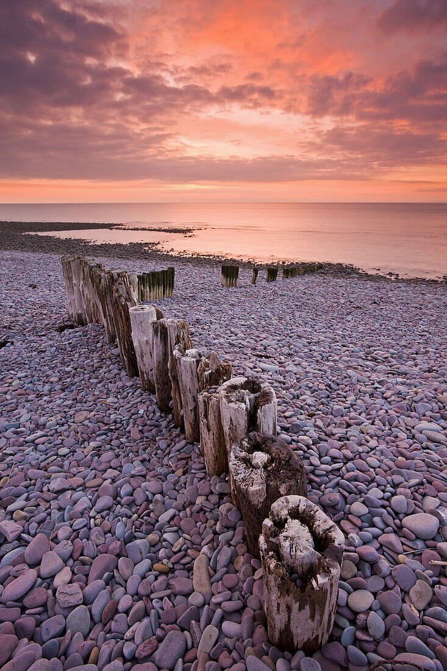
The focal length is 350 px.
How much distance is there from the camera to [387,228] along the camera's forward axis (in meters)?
46.3

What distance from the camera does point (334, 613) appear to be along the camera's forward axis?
179 cm

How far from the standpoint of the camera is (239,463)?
2.34 metres

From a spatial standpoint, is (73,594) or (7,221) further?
(7,221)

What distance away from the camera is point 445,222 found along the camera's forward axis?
56688 millimetres

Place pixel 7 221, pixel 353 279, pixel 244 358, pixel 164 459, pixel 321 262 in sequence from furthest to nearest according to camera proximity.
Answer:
pixel 7 221 → pixel 321 262 → pixel 353 279 → pixel 244 358 → pixel 164 459

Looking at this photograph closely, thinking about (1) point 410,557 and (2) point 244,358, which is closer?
(1) point 410,557

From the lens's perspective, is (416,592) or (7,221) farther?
(7,221)

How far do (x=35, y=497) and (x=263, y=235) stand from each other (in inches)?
1590

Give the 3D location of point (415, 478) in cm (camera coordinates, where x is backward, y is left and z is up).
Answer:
(-282, -154, -115)

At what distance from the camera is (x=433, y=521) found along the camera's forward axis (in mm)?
2387

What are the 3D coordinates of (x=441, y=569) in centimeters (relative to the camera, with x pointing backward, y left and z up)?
(-212, -131, -141)

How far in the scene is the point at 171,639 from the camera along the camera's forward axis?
6.32ft

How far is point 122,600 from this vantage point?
2145 mm

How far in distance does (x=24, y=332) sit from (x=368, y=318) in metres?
8.02

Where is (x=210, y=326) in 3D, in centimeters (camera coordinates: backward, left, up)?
(-747, 27, 20)

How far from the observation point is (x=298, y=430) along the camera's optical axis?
348 cm

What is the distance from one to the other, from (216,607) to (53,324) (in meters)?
6.71

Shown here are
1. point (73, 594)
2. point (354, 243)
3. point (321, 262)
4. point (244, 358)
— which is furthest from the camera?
point (354, 243)

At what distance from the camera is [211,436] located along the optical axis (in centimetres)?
291

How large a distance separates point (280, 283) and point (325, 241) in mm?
21843

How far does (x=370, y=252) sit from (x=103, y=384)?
2697cm

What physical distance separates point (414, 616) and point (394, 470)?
1.19 meters
